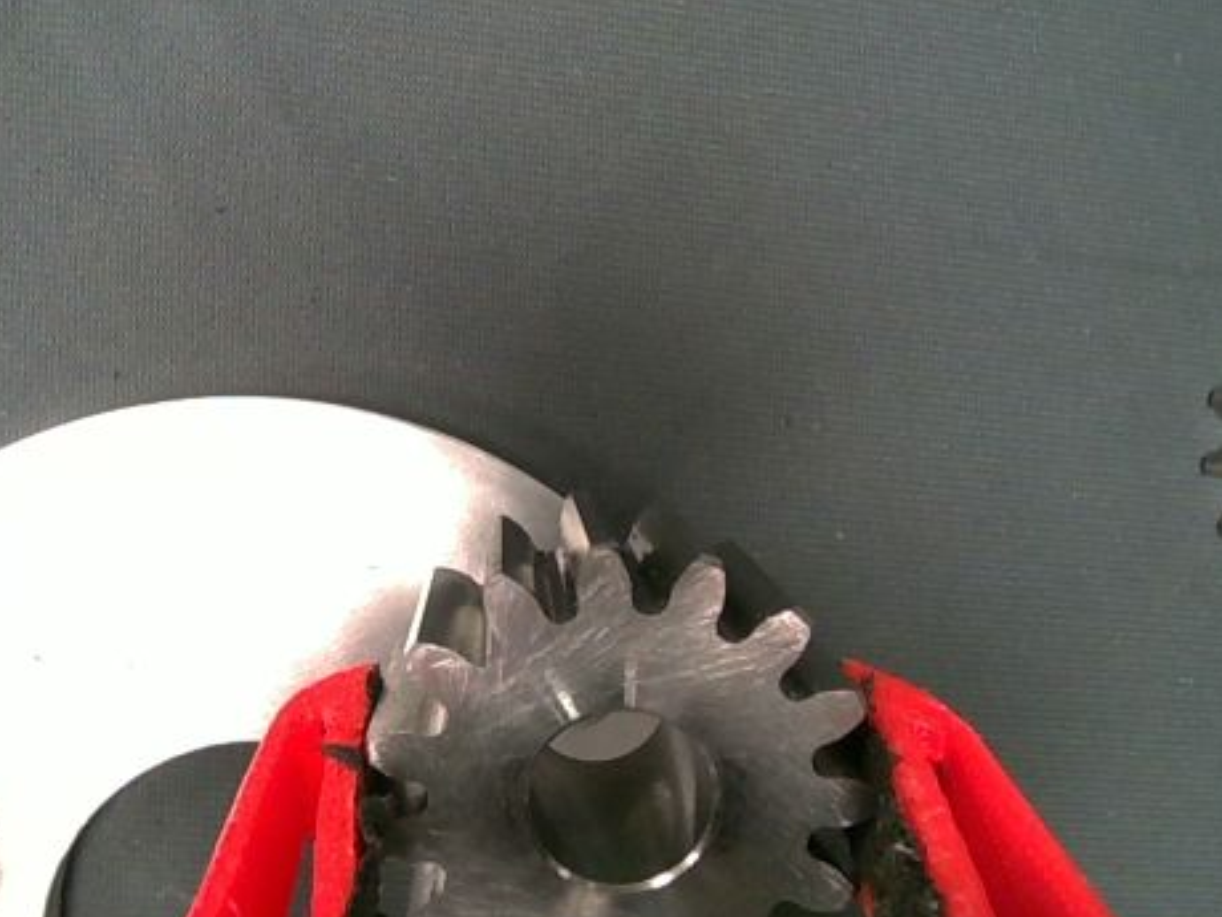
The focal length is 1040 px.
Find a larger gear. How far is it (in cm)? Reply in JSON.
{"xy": [670, 782], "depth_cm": 8.7}
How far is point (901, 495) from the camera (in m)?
0.151
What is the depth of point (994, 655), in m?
0.155
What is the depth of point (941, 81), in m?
0.149
